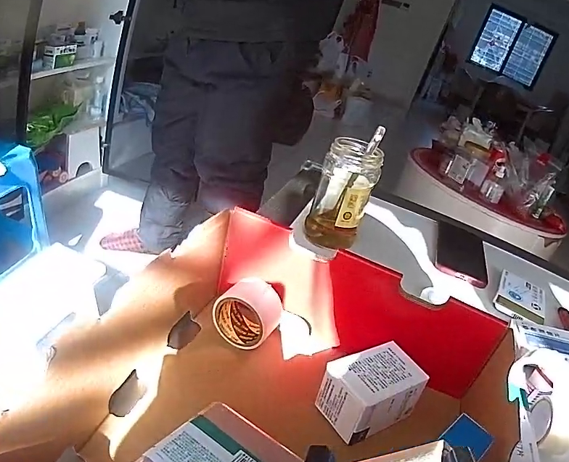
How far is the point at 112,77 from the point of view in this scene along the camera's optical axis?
1.517 meters

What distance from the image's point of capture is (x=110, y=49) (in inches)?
58.09

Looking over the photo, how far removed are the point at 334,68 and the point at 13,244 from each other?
11.017 feet

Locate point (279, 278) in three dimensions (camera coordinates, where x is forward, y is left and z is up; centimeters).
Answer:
(35.8, 0.4, -3.8)

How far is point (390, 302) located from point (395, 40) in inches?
206.48

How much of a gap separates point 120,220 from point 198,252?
4.335 feet

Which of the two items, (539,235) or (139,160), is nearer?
(539,235)

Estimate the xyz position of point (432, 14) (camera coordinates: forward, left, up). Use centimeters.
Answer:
(462.0, -153.1, 265.4)

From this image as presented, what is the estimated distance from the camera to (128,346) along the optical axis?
0.895ft

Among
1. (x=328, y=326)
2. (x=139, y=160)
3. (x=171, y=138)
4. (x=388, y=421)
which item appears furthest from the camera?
(x=139, y=160)

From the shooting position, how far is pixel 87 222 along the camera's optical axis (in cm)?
148.6

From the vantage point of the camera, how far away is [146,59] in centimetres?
187.6

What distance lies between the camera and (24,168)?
2.872 feet

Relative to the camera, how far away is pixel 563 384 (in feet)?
1.063

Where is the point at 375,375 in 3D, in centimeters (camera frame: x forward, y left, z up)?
(28.7, -6.1, -9.8)

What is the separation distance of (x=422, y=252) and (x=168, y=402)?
1.287ft

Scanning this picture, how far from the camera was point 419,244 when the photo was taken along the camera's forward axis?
58.1cm

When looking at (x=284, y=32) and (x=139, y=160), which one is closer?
(x=284, y=32)

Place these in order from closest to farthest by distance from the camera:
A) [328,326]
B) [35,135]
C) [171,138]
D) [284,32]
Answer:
[328,326] → [284,32] → [171,138] → [35,135]

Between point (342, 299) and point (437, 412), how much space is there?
0.121 meters

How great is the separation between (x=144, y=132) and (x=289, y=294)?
1.700m

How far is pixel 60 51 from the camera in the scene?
3.948 feet

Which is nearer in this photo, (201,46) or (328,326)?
(328,326)
